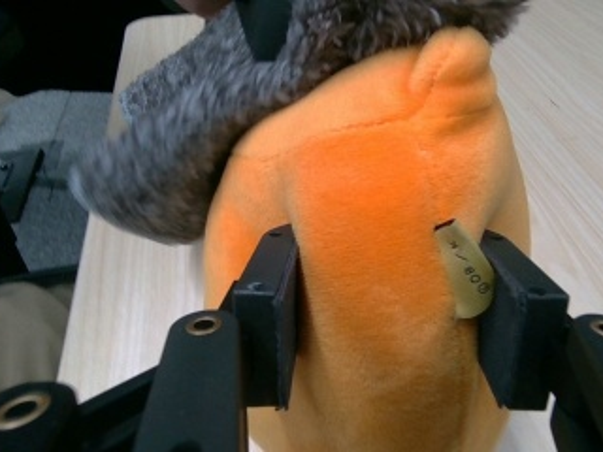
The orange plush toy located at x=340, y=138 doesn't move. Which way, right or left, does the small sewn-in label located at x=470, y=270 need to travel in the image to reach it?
Left.
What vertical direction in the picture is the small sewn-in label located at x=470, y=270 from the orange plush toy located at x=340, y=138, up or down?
Down.
